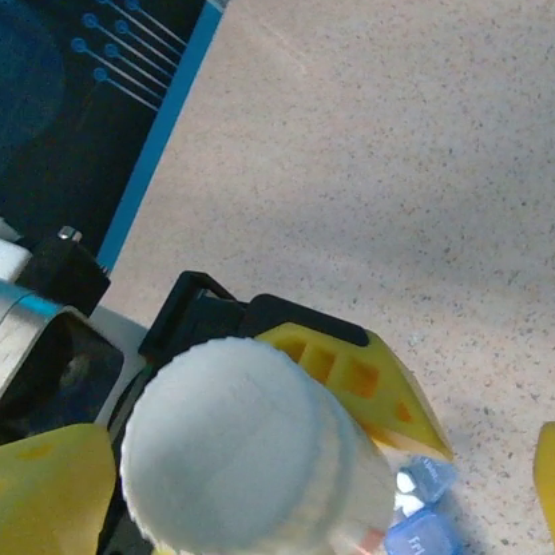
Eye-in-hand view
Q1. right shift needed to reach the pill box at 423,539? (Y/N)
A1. Y

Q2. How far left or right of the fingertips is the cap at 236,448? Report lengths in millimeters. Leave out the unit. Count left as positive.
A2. +15

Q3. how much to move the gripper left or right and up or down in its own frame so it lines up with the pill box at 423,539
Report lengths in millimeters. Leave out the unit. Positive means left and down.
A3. [-63, +220]

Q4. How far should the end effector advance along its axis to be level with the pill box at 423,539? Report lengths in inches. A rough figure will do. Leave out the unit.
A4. 5

